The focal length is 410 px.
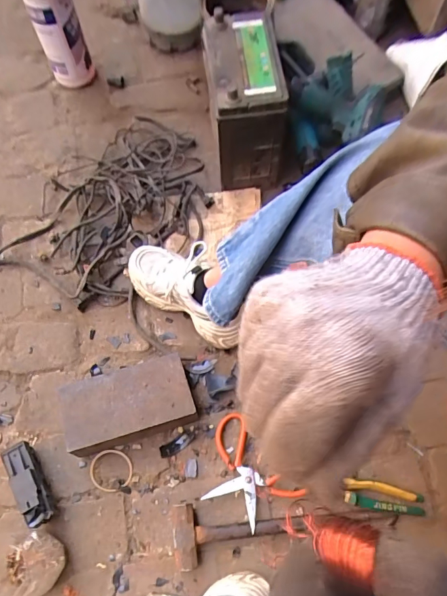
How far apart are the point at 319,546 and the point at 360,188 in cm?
23.1

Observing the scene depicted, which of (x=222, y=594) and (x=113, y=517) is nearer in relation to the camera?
(x=222, y=594)

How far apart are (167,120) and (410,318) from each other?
854 millimetres

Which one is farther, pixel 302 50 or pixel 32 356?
pixel 302 50

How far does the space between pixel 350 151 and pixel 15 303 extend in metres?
0.653

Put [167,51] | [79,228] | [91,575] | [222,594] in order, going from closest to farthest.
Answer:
[222,594], [91,575], [79,228], [167,51]

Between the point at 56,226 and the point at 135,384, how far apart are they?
370 millimetres

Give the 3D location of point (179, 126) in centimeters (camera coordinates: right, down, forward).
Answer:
(-9.1, -33.1, 92.7)

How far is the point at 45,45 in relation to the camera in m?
0.853

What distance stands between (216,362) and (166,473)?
217 millimetres

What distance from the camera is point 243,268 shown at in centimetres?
50.2

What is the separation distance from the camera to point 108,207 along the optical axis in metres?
0.835

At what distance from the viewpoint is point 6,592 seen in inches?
22.00

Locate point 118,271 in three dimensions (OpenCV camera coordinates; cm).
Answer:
(-20.2, -4.1, 80.9)

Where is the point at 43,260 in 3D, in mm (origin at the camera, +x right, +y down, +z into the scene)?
(-347, -60, 815)

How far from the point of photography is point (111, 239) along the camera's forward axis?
0.820m

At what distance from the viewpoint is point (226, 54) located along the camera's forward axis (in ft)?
2.564

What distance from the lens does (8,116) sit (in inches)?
36.36

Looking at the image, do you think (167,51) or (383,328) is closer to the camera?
(383,328)

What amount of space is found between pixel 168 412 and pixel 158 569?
0.835 feet

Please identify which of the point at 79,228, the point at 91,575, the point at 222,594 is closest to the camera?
the point at 222,594

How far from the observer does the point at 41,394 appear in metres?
0.719

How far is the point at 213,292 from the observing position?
550 millimetres
